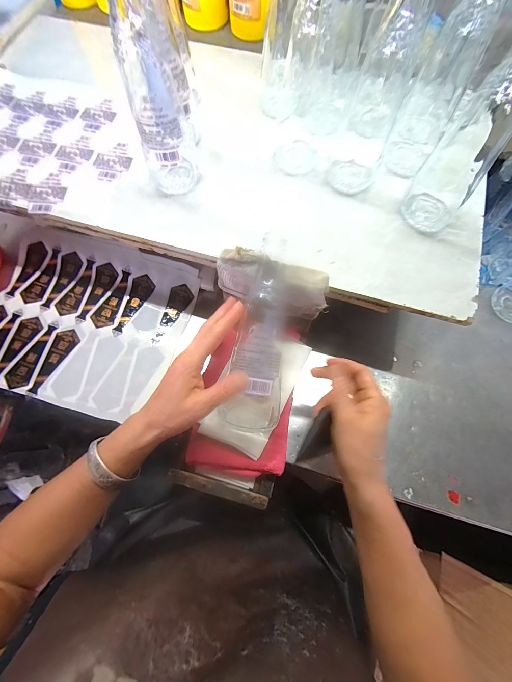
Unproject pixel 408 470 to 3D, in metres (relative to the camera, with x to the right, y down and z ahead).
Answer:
(0.198, 0.168, 0.377)

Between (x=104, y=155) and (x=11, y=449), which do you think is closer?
(x=104, y=155)

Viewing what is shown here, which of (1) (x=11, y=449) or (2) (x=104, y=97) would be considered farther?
(1) (x=11, y=449)

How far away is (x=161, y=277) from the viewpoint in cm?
47.3

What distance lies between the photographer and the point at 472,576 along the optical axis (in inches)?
19.69

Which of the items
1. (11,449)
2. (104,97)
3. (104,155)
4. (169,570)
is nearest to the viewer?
(169,570)

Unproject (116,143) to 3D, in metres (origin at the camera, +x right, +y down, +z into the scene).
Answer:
(-0.202, -0.287, 0.427)

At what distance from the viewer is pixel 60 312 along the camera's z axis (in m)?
0.456

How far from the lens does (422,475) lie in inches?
14.76

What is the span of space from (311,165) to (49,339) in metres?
0.457

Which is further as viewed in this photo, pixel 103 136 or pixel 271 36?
pixel 103 136

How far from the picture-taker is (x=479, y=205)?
37.9cm

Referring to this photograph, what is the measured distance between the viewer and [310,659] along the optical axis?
0.201 metres

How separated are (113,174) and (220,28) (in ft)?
1.275

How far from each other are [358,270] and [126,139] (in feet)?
1.265

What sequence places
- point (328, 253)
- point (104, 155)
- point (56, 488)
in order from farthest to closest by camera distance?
point (104, 155) > point (328, 253) > point (56, 488)

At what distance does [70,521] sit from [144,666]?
145 mm

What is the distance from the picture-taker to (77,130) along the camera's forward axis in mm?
438

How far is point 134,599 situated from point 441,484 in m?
0.362

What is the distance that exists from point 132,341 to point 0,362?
186 millimetres

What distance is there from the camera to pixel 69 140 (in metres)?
0.431

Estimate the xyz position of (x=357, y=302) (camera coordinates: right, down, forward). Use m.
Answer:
(0.123, -0.046, 0.352)

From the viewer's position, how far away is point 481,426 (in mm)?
401
